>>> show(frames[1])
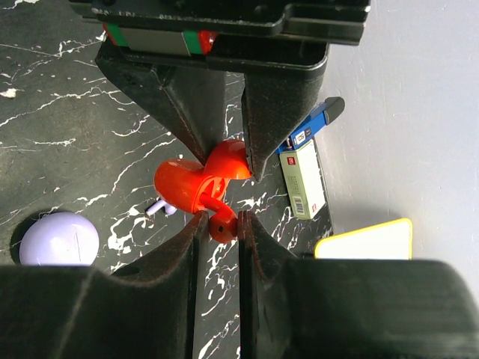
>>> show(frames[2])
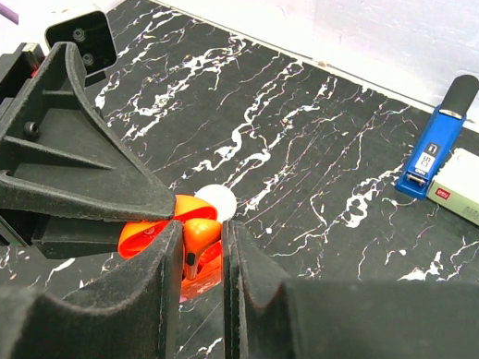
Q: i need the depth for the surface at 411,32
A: approx. 17.9 inches
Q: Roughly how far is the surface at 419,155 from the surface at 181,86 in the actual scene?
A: approx. 13.1 inches
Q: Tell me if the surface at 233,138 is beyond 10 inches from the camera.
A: yes
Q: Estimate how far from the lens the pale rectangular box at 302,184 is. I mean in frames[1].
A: approx. 17.3 inches
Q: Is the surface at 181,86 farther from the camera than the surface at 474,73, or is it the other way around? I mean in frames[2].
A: the surface at 181,86
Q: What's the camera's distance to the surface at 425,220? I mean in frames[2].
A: approx. 15.3 inches
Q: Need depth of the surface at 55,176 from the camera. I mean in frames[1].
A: approx. 8.4 inches
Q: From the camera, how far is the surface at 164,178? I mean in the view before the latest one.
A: approx. 5.8 inches
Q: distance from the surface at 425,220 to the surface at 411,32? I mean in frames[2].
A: approx. 9.2 inches
